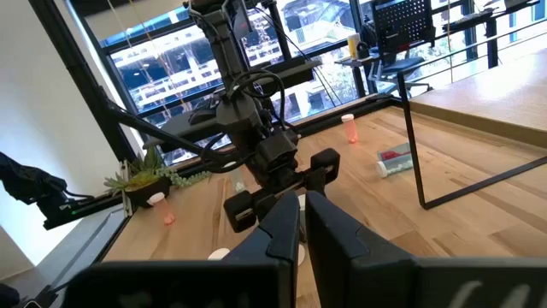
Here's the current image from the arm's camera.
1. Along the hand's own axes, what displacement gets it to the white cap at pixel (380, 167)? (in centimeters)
The gripper should go 15.6 centimeters right, 12.5 centimeters down and 32.6 centimeters forward.
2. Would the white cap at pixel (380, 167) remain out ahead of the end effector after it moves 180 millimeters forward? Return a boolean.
true
